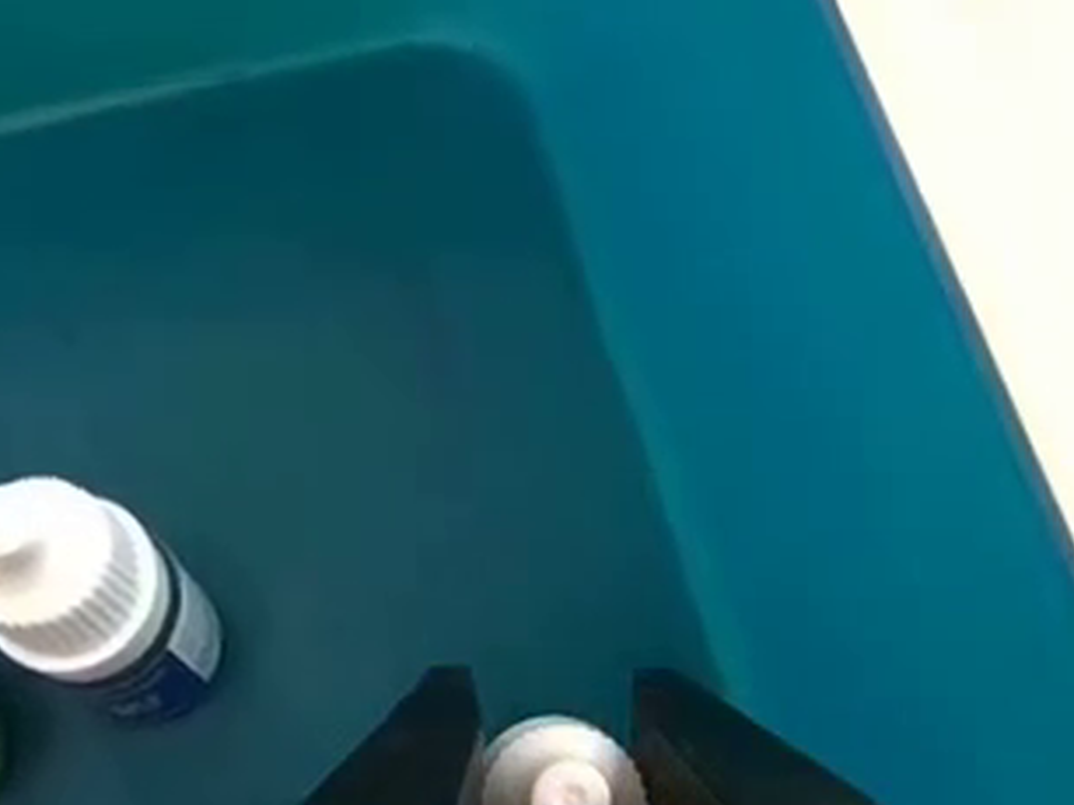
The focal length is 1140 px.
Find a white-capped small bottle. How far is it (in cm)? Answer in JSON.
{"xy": [96, 610], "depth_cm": 10.6}
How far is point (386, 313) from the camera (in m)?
0.156
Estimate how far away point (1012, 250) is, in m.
0.162
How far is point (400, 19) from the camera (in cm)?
16.7
